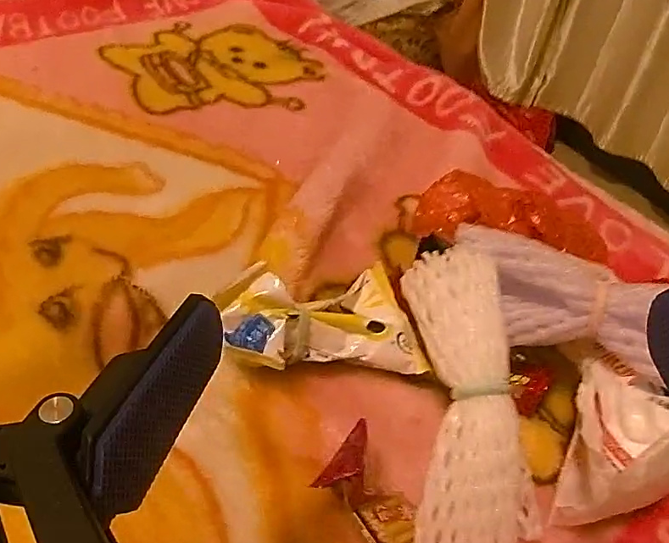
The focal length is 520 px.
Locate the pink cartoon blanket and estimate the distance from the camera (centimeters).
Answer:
(5,145), 33.0 centimeters

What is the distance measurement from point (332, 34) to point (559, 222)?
38.0cm

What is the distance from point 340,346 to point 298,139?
8.65 inches

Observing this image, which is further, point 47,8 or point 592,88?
point 592,88

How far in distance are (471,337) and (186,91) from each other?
34.7 cm

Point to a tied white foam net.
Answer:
[476,434]

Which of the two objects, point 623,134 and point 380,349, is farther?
point 623,134

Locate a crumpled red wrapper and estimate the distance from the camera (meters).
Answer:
(505, 204), 0.308 meters

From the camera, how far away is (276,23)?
566 millimetres

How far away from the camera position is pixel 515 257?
0.776 ft

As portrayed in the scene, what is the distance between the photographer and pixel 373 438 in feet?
0.757

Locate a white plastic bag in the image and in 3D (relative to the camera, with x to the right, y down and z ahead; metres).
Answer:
(624, 451), at (0.116, 0.083, 0.188)

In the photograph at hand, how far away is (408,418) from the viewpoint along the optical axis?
0.243 metres

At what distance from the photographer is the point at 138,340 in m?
0.252

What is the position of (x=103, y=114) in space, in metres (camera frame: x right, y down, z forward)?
(-0.192, -0.115, 0.381)

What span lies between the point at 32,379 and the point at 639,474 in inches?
10.61

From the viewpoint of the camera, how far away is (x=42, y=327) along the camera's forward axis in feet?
0.772

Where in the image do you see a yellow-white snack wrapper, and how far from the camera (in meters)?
[327,329], 0.244 meters

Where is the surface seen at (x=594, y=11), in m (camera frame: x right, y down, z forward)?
(0.725, -0.718, 1.200)

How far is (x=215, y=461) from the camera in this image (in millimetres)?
217

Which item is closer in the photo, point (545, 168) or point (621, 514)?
point (621, 514)

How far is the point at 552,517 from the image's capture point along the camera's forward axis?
0.215m
